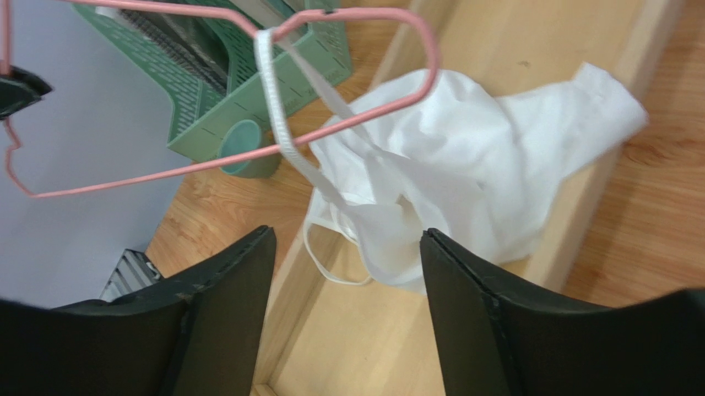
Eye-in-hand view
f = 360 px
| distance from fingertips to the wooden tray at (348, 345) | 24.1 cm |
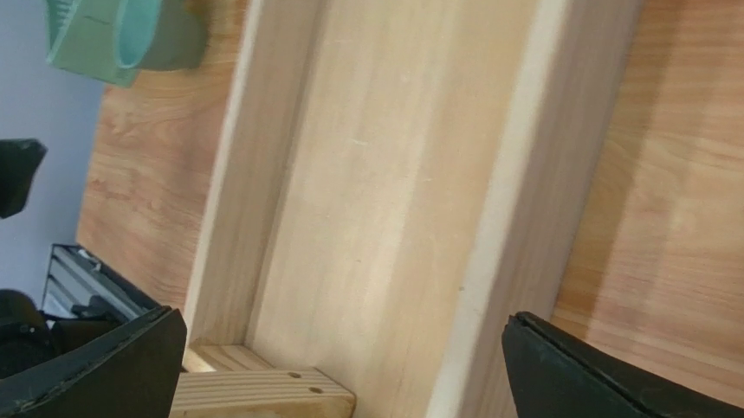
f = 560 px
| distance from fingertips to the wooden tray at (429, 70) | 20.8 cm |
